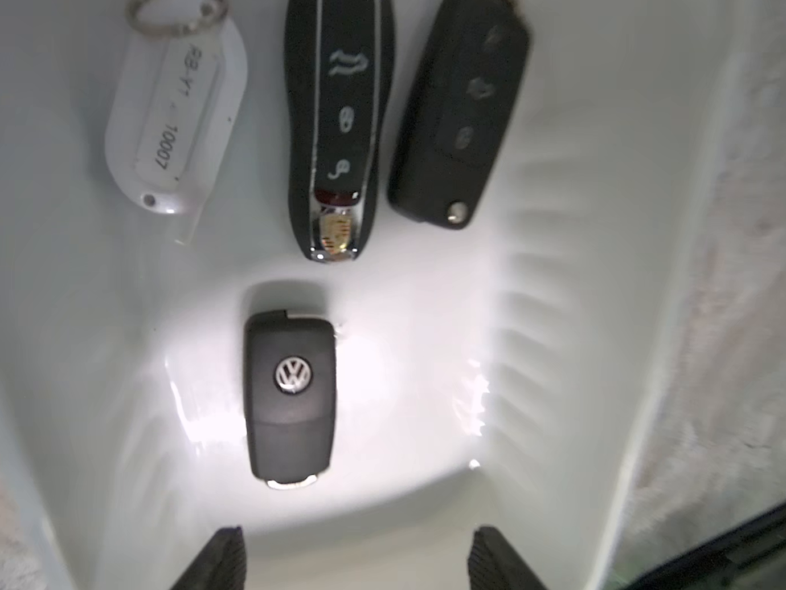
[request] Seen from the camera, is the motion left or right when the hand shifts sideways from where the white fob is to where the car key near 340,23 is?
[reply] Right
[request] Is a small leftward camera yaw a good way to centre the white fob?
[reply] Yes
